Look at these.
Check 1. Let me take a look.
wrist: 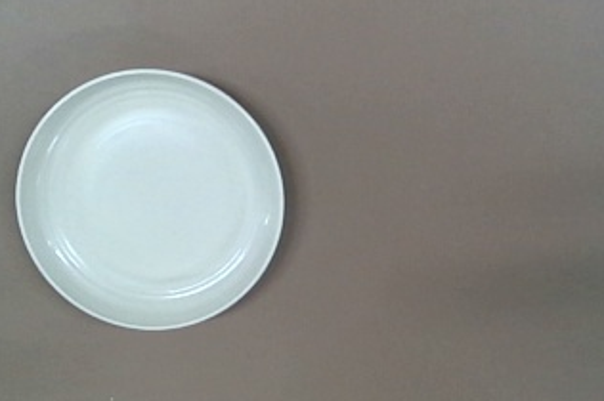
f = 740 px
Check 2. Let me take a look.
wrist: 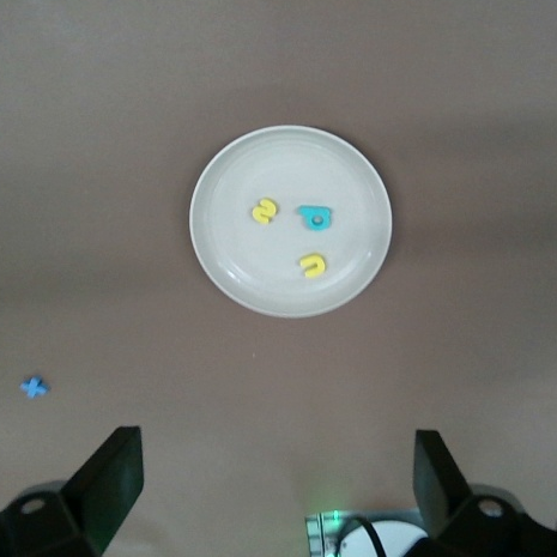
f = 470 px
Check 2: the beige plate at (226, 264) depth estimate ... 48.8cm
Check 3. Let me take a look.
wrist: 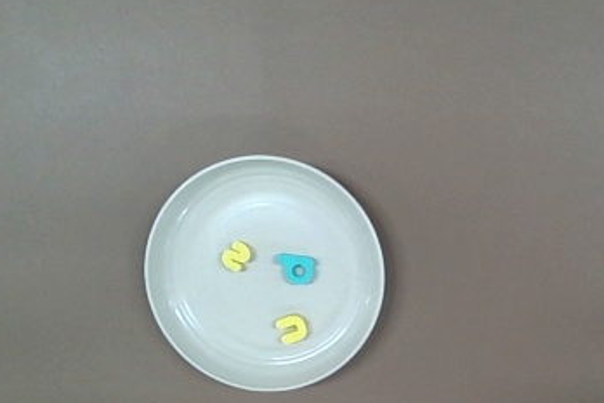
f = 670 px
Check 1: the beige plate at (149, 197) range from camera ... 56.7cm
